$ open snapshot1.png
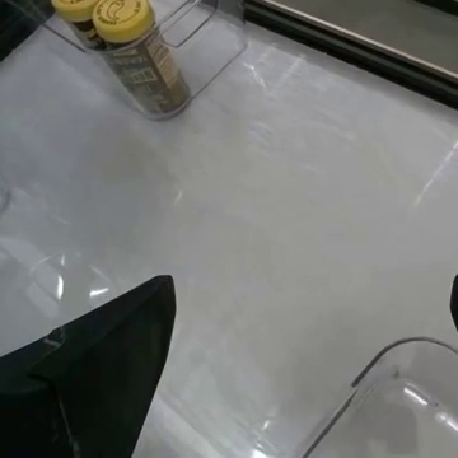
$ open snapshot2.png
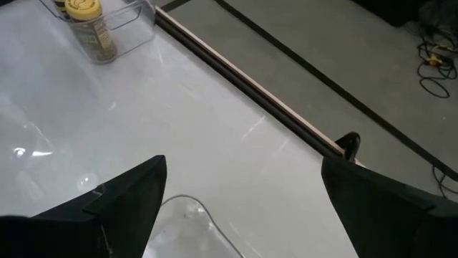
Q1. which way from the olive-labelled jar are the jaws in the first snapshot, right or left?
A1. Right

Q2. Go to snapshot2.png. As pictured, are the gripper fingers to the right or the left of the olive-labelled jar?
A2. Right

